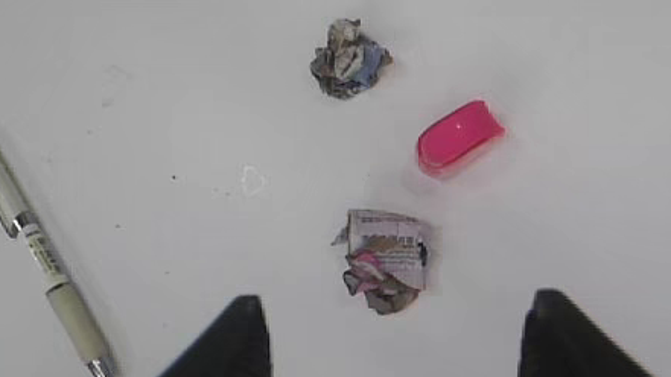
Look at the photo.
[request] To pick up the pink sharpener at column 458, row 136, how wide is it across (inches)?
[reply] 0.8 inches
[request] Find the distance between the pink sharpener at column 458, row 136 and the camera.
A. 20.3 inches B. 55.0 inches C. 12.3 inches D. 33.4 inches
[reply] C
